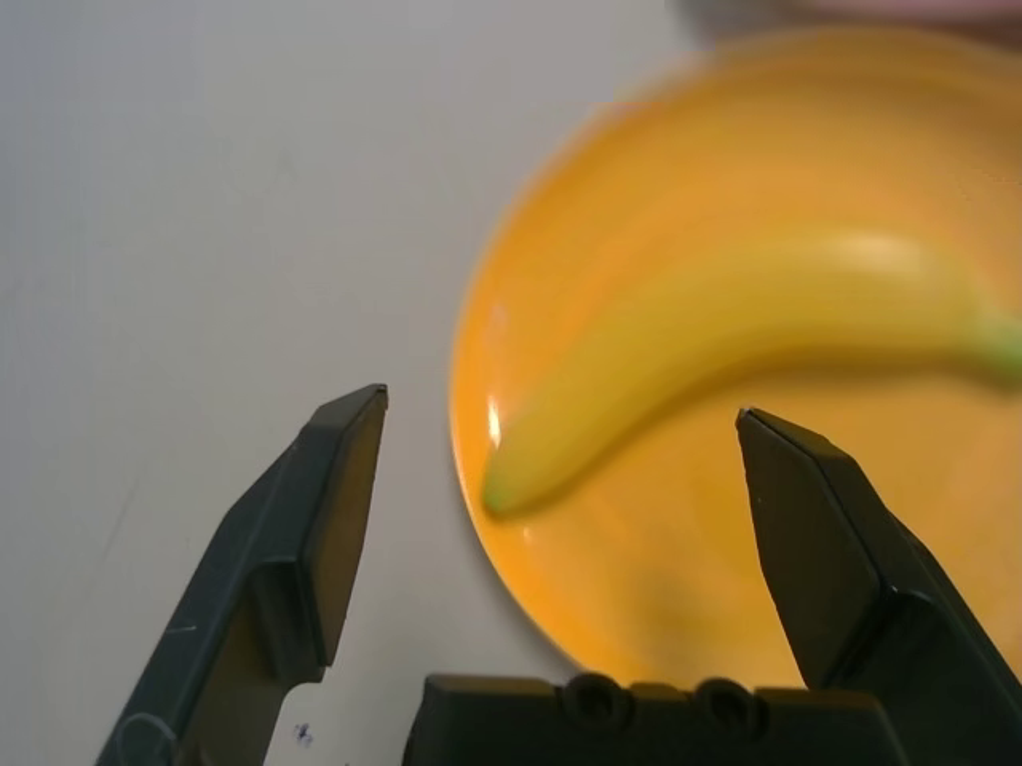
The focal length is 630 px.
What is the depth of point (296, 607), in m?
0.082
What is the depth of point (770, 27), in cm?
19.1
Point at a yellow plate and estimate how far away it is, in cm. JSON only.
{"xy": [885, 128], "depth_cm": 17.5}
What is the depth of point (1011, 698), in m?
0.064
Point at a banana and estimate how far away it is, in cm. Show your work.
Position in the image: (821, 299)
Opposite edges: (521, 406), (985, 288)
Size in pixels = √((985 − 521)² + (406 − 288)²) = 479 px
Actual size ≈ 13.3 cm
Depth = focal length × actual size ÷ size in pixels = 630 × 13.3 ÷ 479 = 17.5 cm
